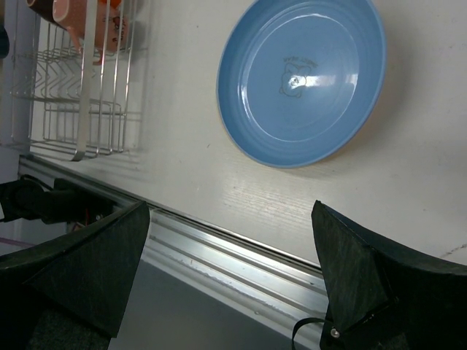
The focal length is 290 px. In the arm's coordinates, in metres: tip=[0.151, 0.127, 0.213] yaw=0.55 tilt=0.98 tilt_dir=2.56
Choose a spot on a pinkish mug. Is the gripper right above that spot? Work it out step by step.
Pinkish mug: pixel (68, 11)
Where the gripper would land: (334, 186)
Offset right in the picture ≈ -0.337 m
Offset up in the picture ≈ 0.241 m
Picture right, in the arm's axes = (cos(yaw), sin(yaw)) = (cos(0.55), sin(0.55)) = (0.853, 0.523)
Picture up, in the arm's axes = (-sin(yaw), cos(yaw)) = (-0.523, 0.853)
Move = offset right × picture right + offset up × picture up = -0.337 × (0.853, 0.523) + 0.241 × (-0.523, 0.853) = (-0.414, 0.029) m
Goal = tip + move = (0.151, 0.127) + (-0.414, 0.029) = (-0.263, 0.156) m
Distance to move = √((-0.414)² + 0.029²) = 0.415 m
Lined up (within 0.02 m)? 0.415 ≥ 0.02, so no
